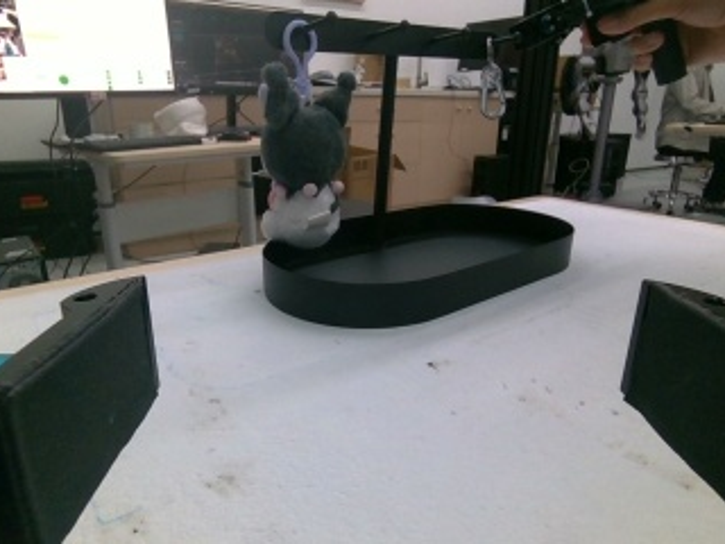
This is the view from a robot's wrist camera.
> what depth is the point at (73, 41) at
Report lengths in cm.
It's about 140.3 centimetres away.
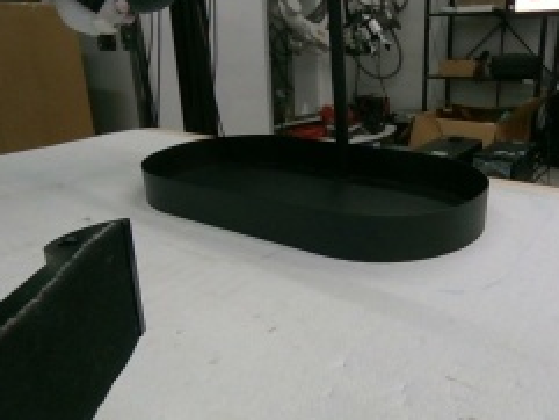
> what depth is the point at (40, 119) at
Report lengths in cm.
It's about 202.4 centimetres away.
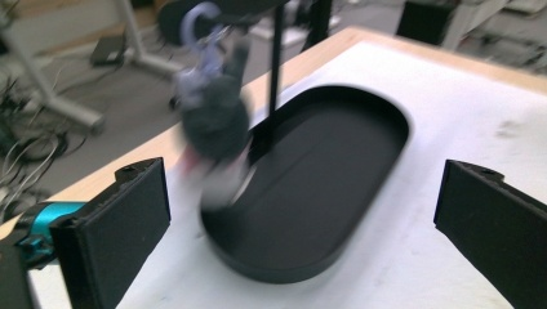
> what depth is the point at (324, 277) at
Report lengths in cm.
It's about 23.6 centimetres away.
